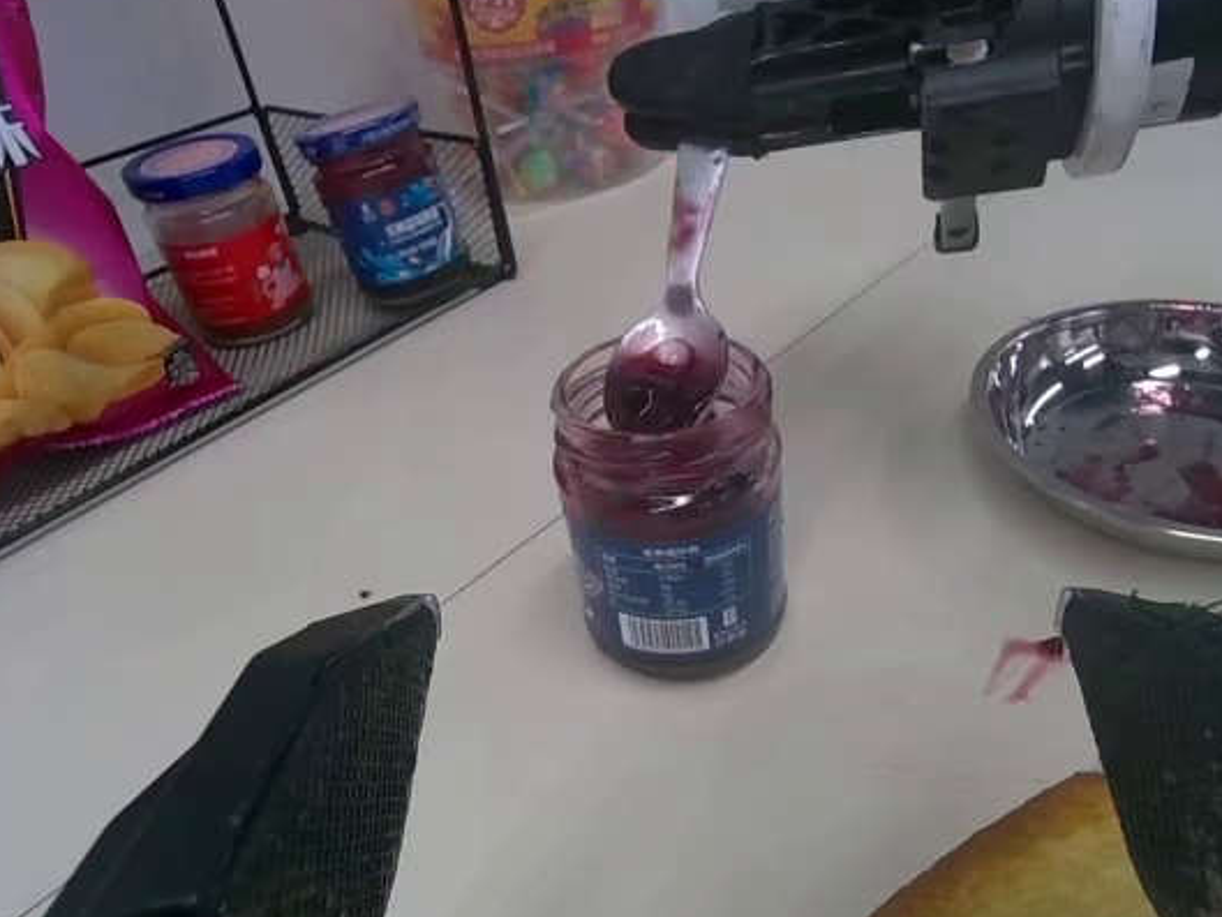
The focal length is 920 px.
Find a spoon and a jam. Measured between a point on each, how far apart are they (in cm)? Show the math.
Spoon: at (668, 363), depth ~ 20.9 cm
Jam: at (673, 516), depth ~ 21.1 cm
Offset across the image ~ 3.5 cm
Depth offset = 21.1 - 20.9 = 0.2 cm
Distance = sqrt(offset across the image**2 + depth offset**2) = sqrt(3.5**2 + 0.2**2) = 3.5 cm
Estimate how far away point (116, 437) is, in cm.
36.5
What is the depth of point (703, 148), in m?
0.22
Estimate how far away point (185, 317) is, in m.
0.46
